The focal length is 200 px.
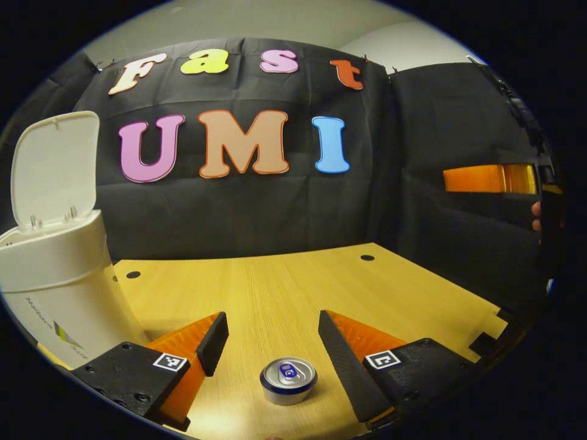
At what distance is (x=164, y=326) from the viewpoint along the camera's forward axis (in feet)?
0.889

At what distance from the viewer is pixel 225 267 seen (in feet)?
1.888

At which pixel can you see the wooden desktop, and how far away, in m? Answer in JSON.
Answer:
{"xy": [279, 287], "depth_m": 0.477}

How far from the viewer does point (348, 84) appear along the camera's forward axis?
26.14 inches

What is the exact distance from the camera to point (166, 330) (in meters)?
0.259

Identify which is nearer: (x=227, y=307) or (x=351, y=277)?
(x=227, y=307)

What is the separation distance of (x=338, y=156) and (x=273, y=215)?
369mm

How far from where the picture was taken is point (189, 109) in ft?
1.847

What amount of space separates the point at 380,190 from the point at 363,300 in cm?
57.3

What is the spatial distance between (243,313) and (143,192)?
618mm

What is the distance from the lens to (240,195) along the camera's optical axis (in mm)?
696

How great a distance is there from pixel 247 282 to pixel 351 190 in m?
0.565

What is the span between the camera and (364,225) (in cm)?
82.6

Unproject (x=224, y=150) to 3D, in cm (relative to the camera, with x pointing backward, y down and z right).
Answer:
(-64.7, -29.7, -25.1)

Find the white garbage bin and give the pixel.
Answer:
(57, 278)

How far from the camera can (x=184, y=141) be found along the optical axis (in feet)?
1.934

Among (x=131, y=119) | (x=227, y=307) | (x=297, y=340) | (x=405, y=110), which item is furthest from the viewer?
(x=405, y=110)

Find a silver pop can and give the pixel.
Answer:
[288, 380]

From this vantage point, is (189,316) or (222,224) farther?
(222,224)

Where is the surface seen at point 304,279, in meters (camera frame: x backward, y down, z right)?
(-0.520, 0.190, 0.033)
